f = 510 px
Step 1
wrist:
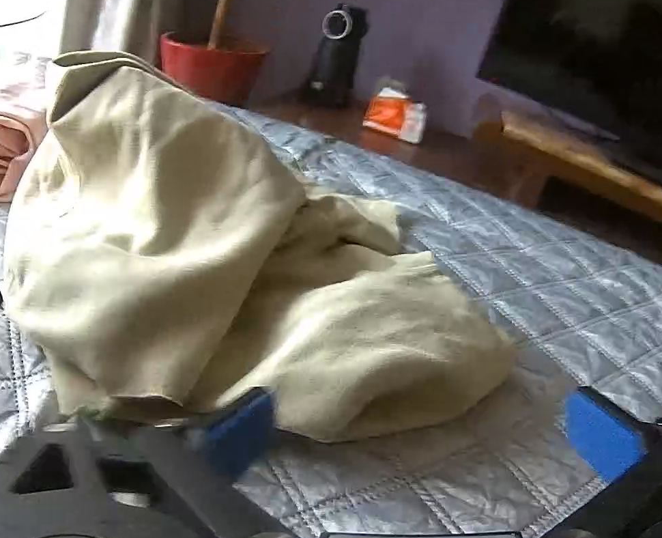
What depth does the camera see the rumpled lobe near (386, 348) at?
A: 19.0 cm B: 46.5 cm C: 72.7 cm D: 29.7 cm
A
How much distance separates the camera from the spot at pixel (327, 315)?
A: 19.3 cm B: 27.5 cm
A
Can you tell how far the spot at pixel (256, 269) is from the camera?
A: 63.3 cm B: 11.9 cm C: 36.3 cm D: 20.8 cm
D
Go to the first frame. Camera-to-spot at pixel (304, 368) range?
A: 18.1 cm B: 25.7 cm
A
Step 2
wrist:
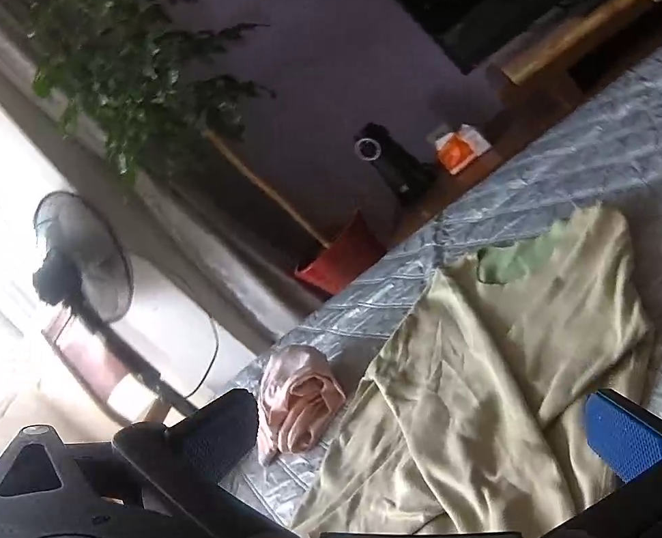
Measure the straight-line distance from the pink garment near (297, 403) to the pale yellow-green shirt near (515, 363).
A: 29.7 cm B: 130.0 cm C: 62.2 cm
A
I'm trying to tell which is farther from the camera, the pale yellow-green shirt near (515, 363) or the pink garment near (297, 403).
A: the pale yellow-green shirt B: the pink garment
B
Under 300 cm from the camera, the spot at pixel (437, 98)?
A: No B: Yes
B
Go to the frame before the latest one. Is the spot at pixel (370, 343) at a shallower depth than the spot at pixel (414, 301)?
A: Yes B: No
A
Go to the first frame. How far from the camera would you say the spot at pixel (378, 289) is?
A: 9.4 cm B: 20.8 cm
B
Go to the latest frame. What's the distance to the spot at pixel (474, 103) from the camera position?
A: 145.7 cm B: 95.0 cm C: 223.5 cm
A
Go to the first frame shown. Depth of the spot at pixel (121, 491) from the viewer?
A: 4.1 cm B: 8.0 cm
B
